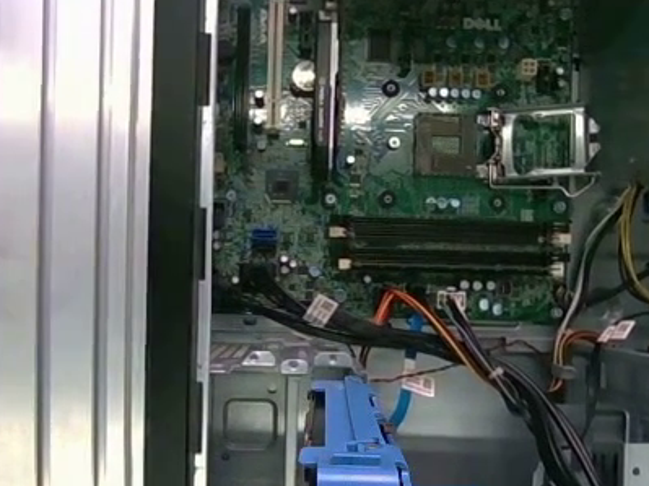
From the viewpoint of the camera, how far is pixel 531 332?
448mm

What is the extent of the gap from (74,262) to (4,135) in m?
0.102

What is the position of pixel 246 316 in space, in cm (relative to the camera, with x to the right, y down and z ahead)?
(-5.4, 5.1, 44.1)

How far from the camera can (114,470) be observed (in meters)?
0.440

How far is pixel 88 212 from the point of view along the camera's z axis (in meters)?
0.454

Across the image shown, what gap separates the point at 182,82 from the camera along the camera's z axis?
0.283 m

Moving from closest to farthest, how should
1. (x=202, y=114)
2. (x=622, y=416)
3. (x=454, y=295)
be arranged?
(x=202, y=114) < (x=622, y=416) < (x=454, y=295)

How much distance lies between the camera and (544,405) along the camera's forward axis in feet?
1.214

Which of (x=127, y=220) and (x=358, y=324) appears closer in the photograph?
(x=358, y=324)

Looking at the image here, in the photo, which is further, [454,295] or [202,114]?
[454,295]

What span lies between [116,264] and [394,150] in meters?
0.209

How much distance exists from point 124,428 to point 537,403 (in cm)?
27.7

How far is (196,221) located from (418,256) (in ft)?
0.641

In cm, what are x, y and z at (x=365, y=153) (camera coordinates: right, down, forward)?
(2.8, -6.0, 44.7)

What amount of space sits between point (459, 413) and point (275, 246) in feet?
0.585

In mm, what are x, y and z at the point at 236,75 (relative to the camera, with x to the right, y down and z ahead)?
(-59, -112, 443)

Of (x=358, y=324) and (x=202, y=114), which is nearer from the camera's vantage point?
(x=202, y=114)

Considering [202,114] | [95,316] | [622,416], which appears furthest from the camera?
[95,316]

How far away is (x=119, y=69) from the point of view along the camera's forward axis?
0.463 metres

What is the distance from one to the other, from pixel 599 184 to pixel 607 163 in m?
0.045

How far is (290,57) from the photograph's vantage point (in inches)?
17.51

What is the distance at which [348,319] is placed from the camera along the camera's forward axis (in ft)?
1.213

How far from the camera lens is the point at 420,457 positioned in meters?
0.454
